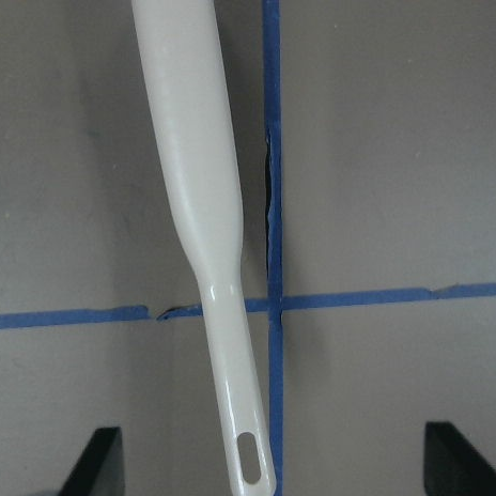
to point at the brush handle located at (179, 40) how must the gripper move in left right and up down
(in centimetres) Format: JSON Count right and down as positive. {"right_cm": -3.9, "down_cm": -15.4}
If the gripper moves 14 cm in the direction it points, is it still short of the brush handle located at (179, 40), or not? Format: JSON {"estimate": false}
